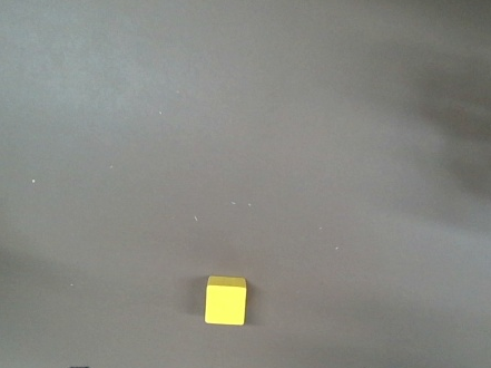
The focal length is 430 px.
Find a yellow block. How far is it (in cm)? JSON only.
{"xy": [225, 300], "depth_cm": 54.1}
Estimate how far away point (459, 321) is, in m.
0.592
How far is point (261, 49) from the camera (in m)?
0.538
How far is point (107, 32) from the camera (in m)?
0.534
